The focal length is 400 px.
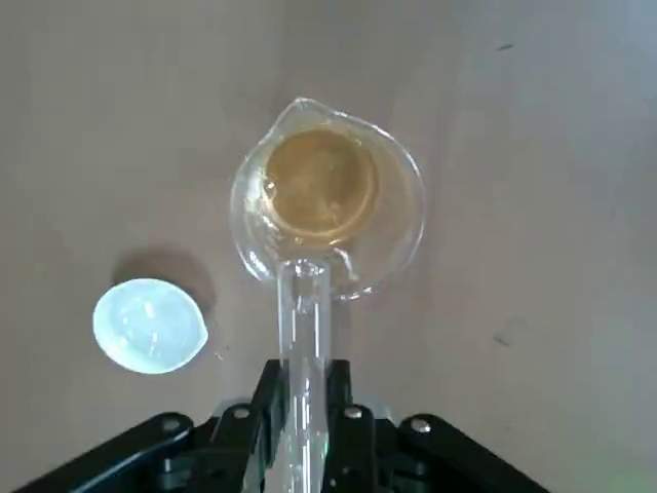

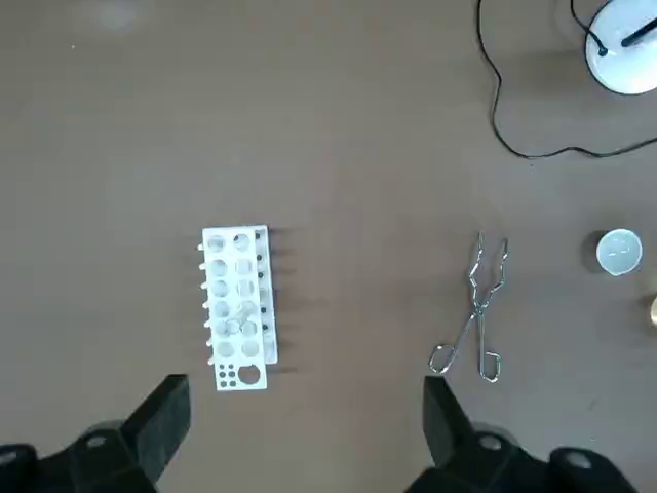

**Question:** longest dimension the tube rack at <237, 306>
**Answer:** Looks like 22.3 cm.

